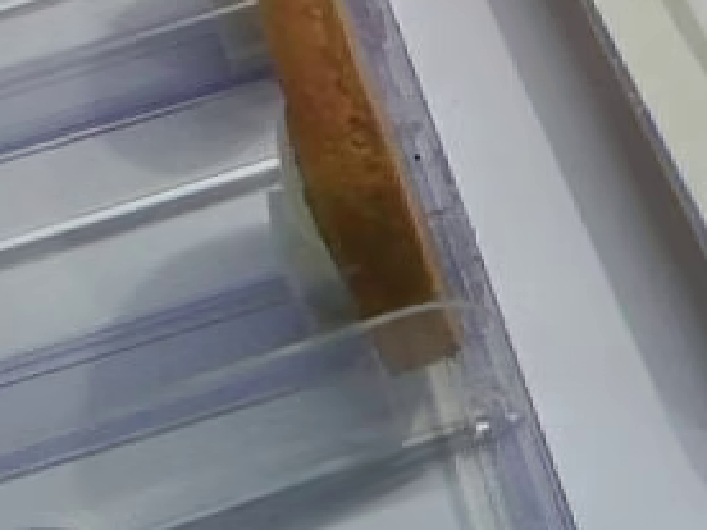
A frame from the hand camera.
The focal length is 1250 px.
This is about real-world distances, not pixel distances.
How far apart, point to point, are the point at (385, 282) and the point at (21, 175)? No need to be exact. Don't use digits. Answer: Eighteen centimetres.
How far does the point at (21, 175) lie from the point of view of this shot? No need to be exact. Don't use digits. Answer: Forty centimetres.
In this picture, how far from the camera is the point at (403, 526)? No need to be exact. Don't use digits. Answer: Thirty centimetres.
